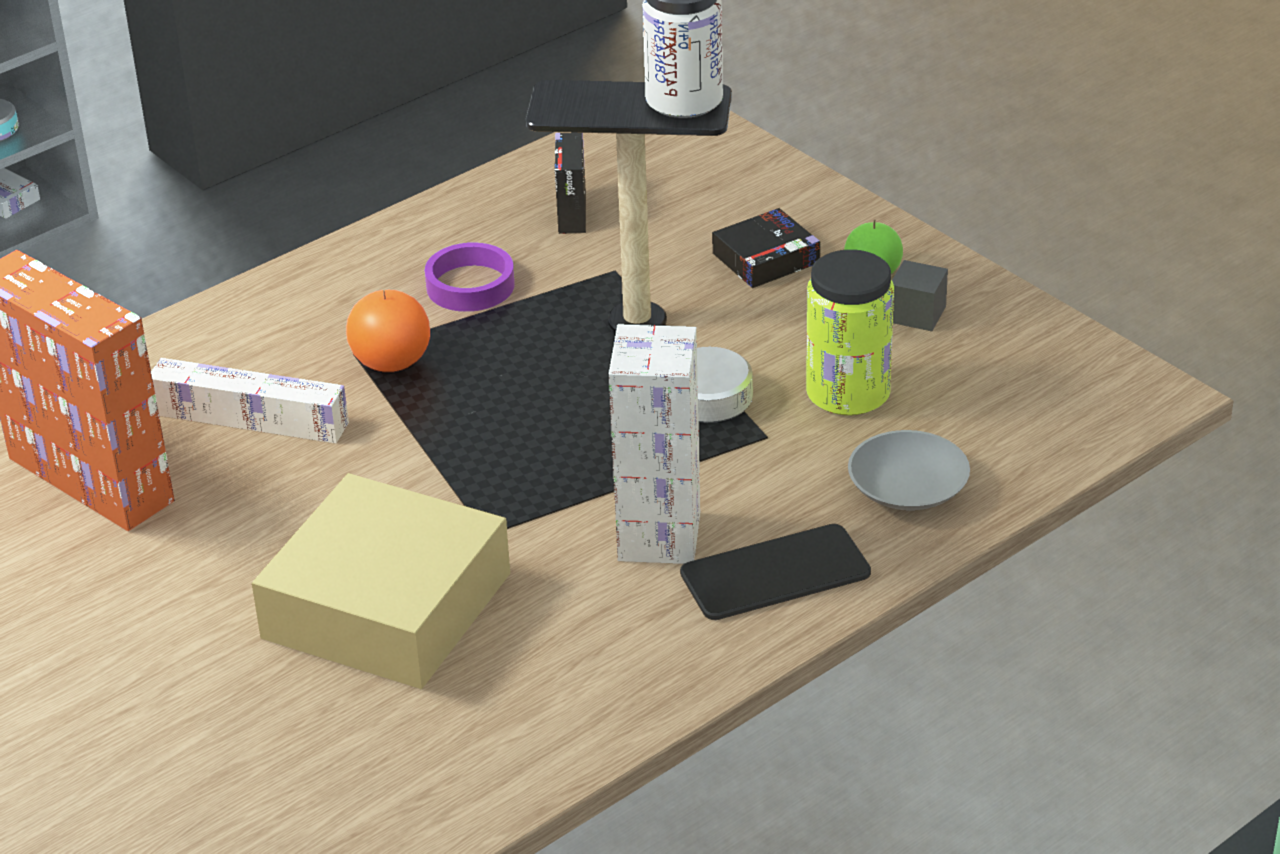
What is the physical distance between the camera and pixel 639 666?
223.5 centimetres

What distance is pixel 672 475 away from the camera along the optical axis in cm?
227.7

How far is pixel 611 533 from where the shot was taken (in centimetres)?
237.6

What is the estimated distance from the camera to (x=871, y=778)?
3.042m

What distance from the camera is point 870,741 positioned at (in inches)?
121.67

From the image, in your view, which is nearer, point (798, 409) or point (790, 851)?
point (798, 409)

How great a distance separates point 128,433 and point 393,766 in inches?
16.84

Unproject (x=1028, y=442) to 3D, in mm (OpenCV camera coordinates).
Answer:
(370, 15, 2463)

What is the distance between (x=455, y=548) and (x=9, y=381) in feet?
1.552

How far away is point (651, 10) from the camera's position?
7.868 feet

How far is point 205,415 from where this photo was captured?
2.519m

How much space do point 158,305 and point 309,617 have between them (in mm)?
1719

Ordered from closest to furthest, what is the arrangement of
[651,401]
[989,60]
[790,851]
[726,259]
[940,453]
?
[651,401] → [940,453] → [726,259] → [790,851] → [989,60]

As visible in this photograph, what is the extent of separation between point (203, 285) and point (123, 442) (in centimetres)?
157.6

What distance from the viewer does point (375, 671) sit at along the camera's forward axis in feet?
7.324

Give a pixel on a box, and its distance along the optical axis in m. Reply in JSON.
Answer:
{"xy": [382, 580], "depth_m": 2.233}

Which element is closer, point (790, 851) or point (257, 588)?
point (257, 588)

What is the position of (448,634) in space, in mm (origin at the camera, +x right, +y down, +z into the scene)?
(-166, 180, 2242)
